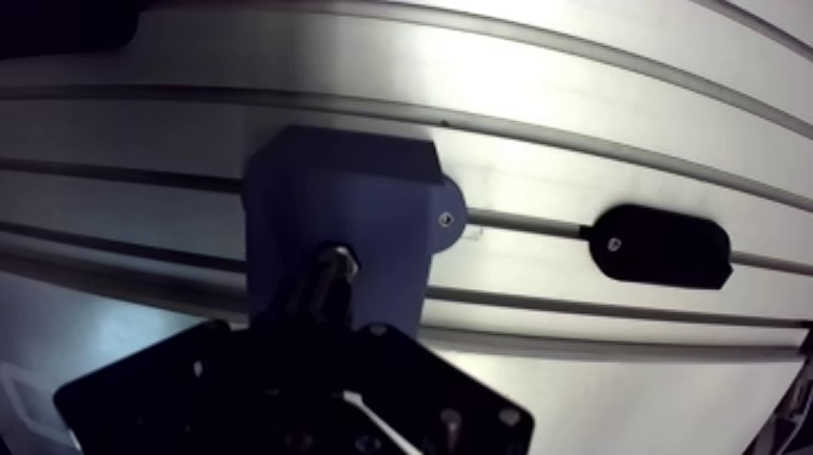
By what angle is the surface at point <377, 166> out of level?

roughly 89°

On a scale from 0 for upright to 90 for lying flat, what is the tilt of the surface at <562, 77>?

roughly 90°

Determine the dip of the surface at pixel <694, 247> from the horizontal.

roughly 43°

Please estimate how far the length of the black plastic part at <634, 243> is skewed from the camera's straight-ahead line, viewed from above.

roughly 88°

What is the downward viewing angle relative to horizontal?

roughly 66°

